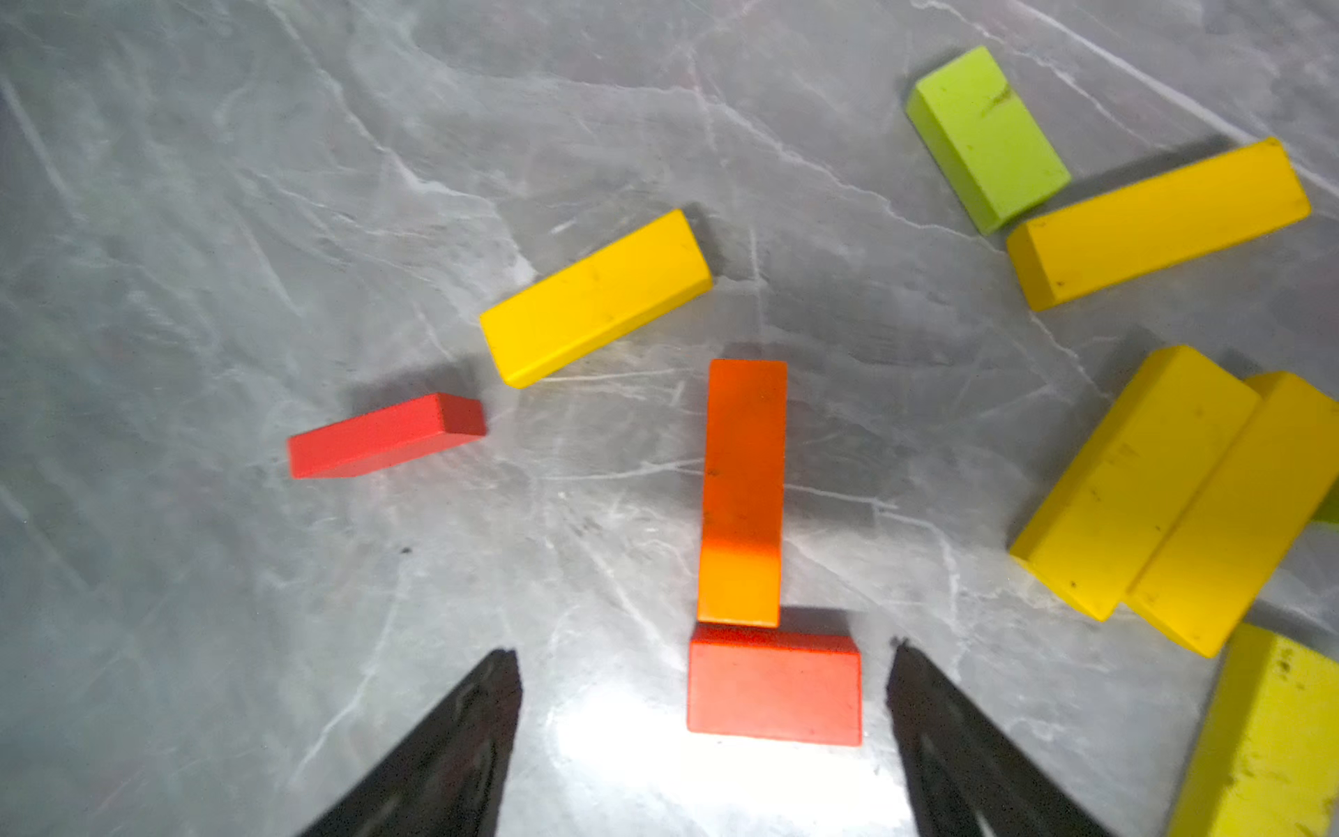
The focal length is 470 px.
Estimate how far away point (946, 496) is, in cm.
17.8
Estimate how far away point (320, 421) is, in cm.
20.6
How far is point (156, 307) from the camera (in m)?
0.220
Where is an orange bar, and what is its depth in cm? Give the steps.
Pixel: (746, 393)
Endpoints: (704, 491), (783, 494)
Size in the image = sqrt((783 - 704)**2 + (494 - 491)**2) = 79 px
True size ~ 2.8 cm
Distance from the camera = focal length * true size / size in the image = 470 * 2.8 / 79 = 16.7 cm
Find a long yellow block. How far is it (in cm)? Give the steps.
Pixel: (1229, 199)
Endpoints: (1143, 181), (1171, 264)
Size in the image = sqrt((1171 - 1143)**2 + (264 - 181)**2) = 88 px
True size ~ 3.0 cm
Distance from the camera = focal length * true size / size in the image = 470 * 3.0 / 88 = 16.0 cm
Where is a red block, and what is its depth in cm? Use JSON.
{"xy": [434, 423], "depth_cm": 16.9}
